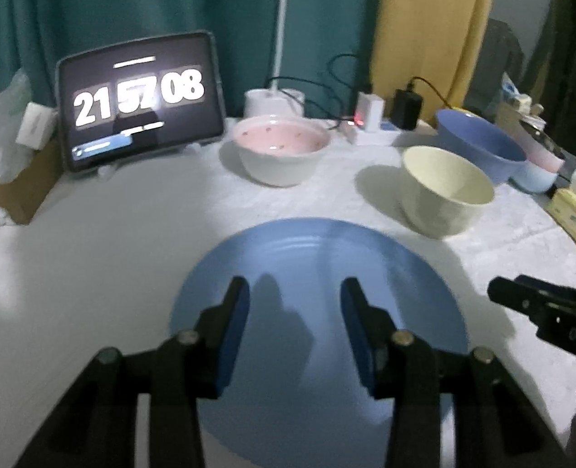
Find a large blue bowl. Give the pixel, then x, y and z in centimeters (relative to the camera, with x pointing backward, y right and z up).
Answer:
(480, 141), at (-38.4, 33.9, 15.7)

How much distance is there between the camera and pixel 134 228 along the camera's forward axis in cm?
26.0

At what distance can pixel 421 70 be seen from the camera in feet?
1.321

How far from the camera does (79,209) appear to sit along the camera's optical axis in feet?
0.888

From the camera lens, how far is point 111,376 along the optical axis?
61 millimetres

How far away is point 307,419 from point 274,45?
0.455 meters

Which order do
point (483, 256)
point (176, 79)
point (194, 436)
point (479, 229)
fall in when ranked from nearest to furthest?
point (194, 436)
point (483, 256)
point (479, 229)
point (176, 79)

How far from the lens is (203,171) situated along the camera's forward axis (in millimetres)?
341

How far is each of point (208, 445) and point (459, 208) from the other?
28.0 centimetres

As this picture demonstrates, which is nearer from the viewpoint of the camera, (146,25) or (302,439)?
(302,439)

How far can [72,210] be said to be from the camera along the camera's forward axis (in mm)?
268

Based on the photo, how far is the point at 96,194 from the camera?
0.292 meters

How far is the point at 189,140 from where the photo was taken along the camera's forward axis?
1.204 ft

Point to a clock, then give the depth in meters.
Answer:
[140, 100], 0.318 meters

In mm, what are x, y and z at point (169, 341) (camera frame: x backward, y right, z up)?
(-76, -36, -34)

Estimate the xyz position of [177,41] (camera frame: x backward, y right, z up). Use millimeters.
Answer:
(-317, -166, 281)

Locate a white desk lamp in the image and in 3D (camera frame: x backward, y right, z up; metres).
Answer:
[281,100], at (-0.380, -0.011, 0.197)

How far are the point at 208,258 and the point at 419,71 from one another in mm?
478

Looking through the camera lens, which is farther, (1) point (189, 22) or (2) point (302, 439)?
(1) point (189, 22)

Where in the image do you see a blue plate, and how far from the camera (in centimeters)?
(317, 268), 23.7 centimeters

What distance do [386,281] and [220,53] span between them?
0.422 meters

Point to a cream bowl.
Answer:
(446, 191)
